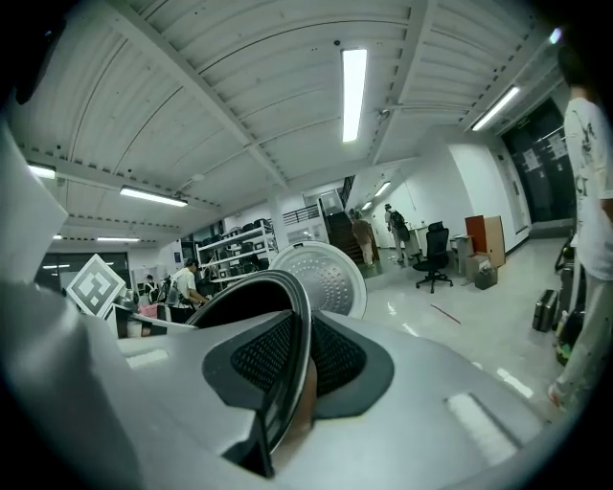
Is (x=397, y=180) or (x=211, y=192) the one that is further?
(x=397, y=180)

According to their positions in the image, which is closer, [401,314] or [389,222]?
[401,314]

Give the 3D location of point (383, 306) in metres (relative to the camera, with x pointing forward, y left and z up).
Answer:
(2.062, -1.298, -1.065)

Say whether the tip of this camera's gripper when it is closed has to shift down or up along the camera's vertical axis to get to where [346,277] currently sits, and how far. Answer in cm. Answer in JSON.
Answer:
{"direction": "down", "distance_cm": 3.1}

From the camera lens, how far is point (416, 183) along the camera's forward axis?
3027 millimetres

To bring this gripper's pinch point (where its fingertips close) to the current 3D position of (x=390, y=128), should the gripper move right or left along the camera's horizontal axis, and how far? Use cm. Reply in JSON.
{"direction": "right", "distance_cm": 134.0}

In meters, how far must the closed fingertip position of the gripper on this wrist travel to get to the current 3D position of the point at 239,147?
2.460

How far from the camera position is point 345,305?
1.057ft

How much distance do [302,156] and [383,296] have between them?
3.004 m

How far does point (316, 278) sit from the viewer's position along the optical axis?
0.360 metres

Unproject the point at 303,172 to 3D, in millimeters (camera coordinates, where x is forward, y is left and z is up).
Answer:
(3058, 10, 1532)

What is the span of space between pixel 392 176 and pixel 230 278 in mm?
5434

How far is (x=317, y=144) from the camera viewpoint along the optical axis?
87.70 inches

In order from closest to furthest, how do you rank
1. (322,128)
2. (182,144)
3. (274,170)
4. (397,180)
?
(182,144), (322,128), (274,170), (397,180)

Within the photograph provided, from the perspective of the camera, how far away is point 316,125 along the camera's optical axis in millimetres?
1781

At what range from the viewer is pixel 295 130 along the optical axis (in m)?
1.808

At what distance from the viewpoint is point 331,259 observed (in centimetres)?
34.2

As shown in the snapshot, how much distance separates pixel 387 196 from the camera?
4.492 metres

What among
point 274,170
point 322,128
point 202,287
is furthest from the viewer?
point 202,287

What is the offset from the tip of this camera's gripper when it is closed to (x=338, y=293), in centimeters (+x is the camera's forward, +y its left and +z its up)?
(22.9, -9.2, -7.4)

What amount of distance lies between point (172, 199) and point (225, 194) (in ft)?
4.323

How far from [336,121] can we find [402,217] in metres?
2.593

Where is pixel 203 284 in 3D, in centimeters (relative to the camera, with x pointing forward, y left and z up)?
(293.5, 234.4, -102.2)

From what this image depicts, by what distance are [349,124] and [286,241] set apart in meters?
2.472

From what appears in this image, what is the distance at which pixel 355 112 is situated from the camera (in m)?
1.178

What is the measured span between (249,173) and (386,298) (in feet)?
11.383

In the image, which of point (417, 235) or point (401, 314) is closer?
point (401, 314)
